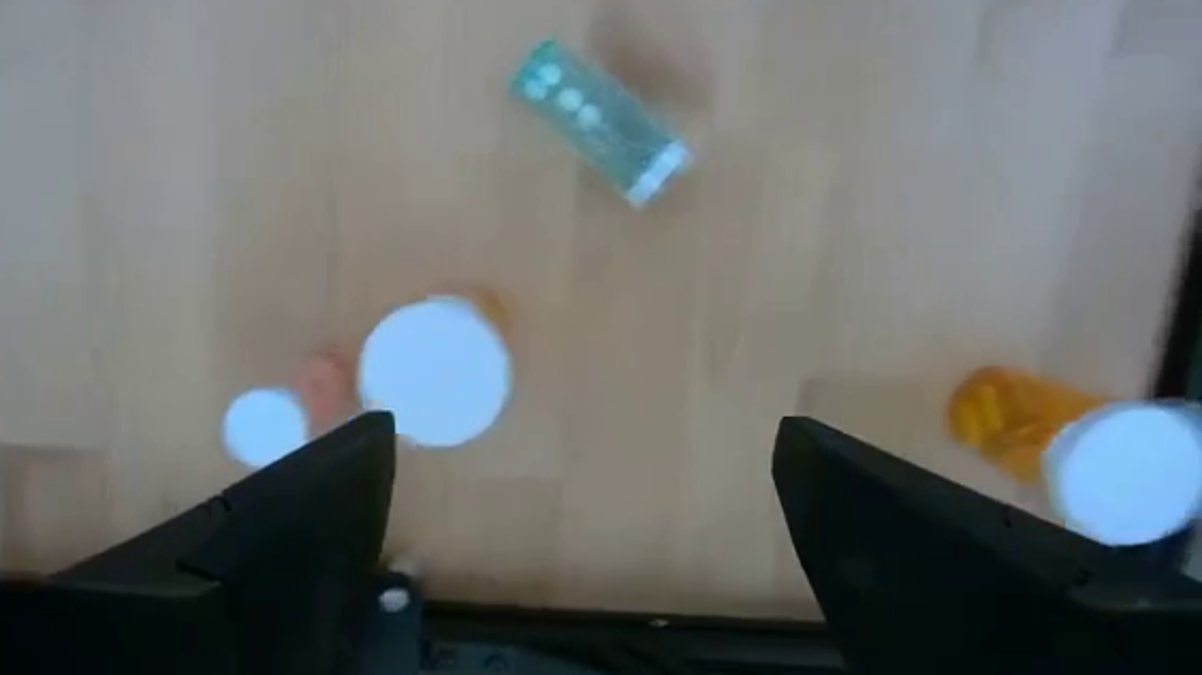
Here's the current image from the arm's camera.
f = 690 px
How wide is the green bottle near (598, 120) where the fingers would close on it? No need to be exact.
1 inch
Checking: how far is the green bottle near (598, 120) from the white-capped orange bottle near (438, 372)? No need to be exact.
4 inches
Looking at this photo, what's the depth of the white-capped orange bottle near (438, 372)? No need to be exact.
8 inches
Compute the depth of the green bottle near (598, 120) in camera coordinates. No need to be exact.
9 inches
